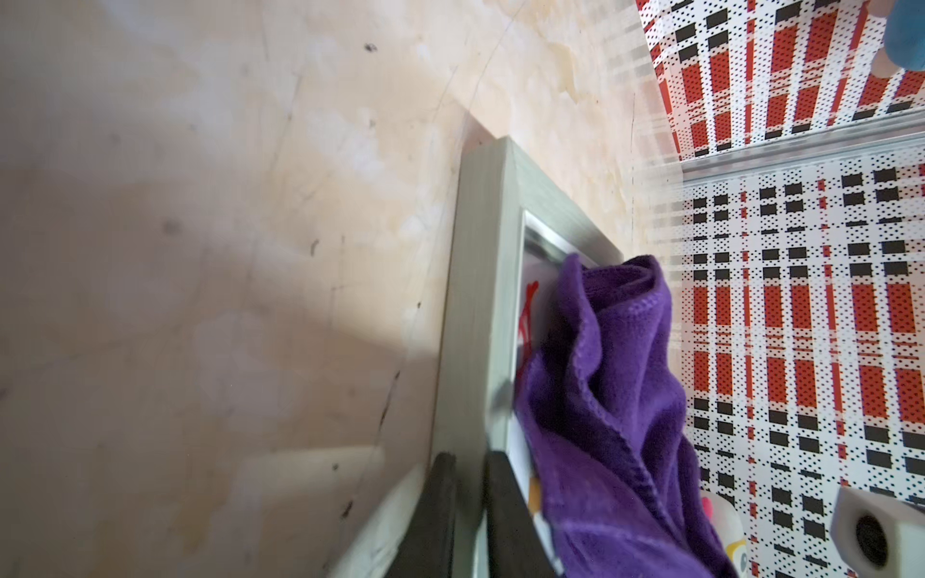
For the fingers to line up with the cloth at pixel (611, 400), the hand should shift 5.4 centimetres to the right.
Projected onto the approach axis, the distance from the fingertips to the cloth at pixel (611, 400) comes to 2.7 centimetres.
